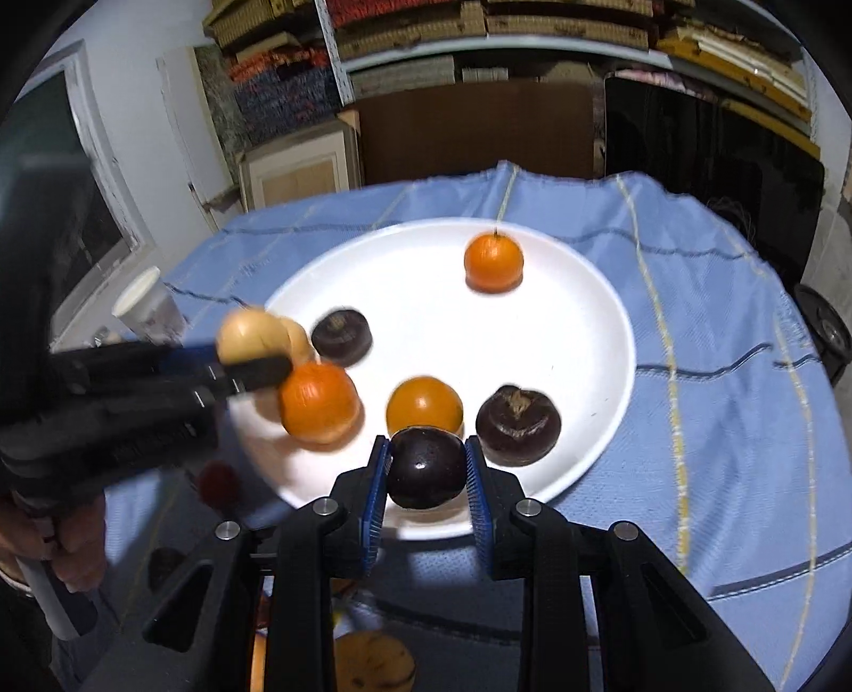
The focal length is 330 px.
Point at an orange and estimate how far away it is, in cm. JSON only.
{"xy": [492, 255], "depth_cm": 22.2}
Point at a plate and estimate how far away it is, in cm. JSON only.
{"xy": [557, 335], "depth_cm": 20.6}
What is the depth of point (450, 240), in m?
0.271
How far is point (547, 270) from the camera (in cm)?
23.2
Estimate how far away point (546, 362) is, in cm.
19.4
